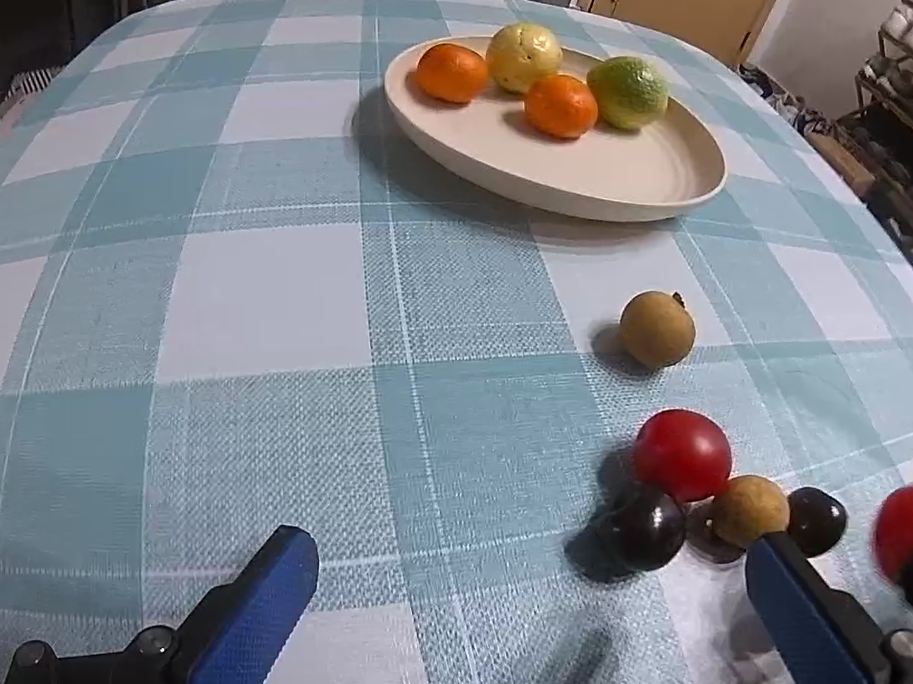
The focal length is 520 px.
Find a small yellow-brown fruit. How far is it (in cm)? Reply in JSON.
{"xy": [654, 324], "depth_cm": 19.2}
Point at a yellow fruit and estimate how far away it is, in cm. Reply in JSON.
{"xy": [524, 52], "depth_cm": 27.8}
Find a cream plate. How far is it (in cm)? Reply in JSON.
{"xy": [654, 172], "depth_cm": 29.6}
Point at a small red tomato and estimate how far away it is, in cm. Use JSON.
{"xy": [682, 452], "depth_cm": 15.7}
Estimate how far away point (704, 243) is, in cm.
27.5
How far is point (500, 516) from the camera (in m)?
0.157
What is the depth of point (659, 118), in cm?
33.0
